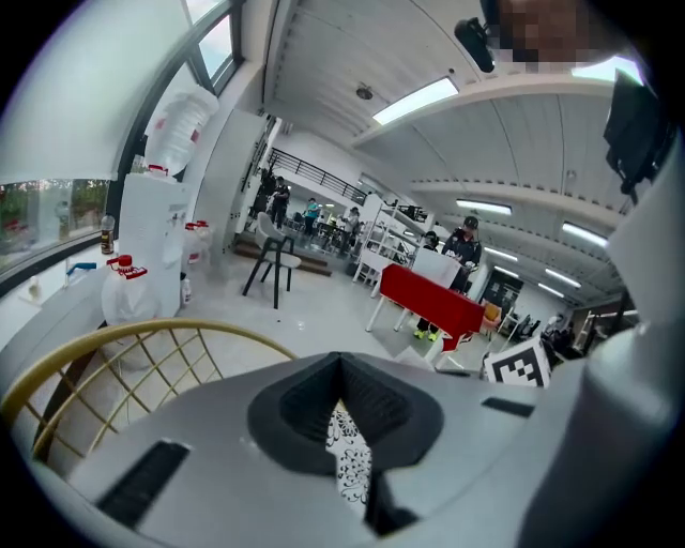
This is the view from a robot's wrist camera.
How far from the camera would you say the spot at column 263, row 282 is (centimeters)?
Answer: 182
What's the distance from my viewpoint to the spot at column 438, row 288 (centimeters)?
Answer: 110
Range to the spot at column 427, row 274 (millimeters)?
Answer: 1295
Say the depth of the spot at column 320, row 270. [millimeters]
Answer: 3056
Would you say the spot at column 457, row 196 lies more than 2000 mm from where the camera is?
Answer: yep
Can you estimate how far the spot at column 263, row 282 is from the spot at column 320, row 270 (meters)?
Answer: 1.35
